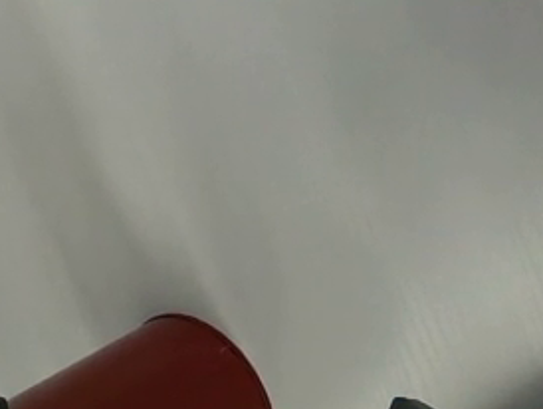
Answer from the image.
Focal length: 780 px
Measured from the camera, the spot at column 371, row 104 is 24.6 cm away.
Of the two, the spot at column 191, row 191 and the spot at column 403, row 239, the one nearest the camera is the spot at column 403, row 239.
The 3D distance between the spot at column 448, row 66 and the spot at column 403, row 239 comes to 5.5 cm.
